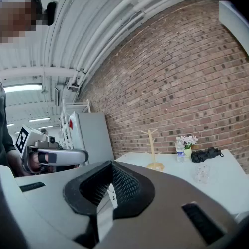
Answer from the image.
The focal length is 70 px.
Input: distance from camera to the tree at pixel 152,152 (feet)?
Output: 2.0
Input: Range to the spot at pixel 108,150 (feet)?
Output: 4.2
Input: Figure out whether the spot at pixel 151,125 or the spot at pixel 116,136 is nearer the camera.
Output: spot at pixel 151,125
